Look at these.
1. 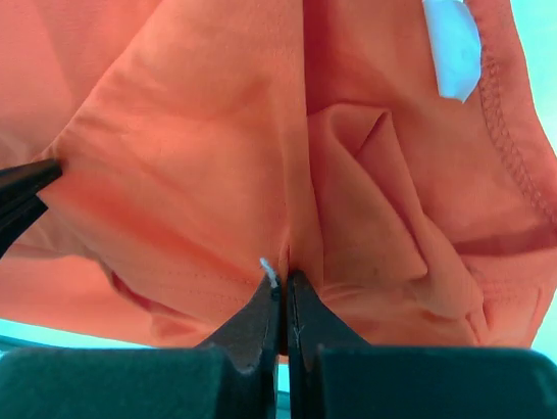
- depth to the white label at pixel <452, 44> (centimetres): 13
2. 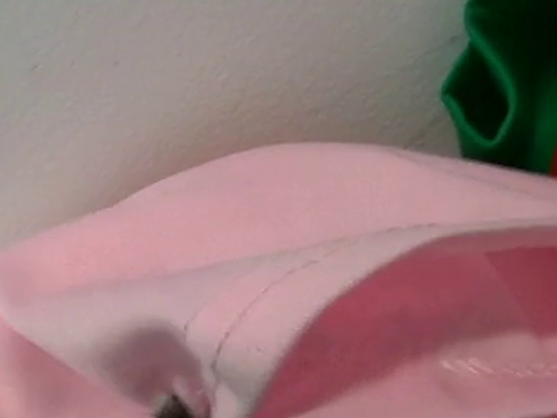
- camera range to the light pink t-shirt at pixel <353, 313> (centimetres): 13
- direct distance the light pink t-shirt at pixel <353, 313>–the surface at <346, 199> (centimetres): 3
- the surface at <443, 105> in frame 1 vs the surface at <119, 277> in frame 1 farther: surface at <119, 277> in frame 1
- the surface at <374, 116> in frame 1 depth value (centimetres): 15
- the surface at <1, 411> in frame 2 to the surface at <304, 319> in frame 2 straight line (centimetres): 7
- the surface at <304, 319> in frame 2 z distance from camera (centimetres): 11
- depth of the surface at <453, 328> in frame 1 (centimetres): 16
